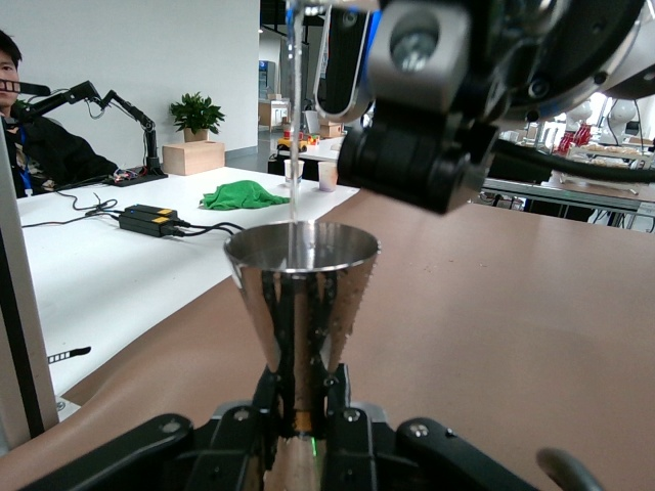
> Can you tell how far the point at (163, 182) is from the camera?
approx. 122.9 cm
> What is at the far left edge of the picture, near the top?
It is a person with dark hair wearing dark clothes, partly cut off by the edge.
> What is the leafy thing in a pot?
A potted plant
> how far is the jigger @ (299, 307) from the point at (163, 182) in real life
approx. 125.4 cm
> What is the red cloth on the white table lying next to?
The cloth on the white table is green, not red, and it lies near some black boxes with cables.
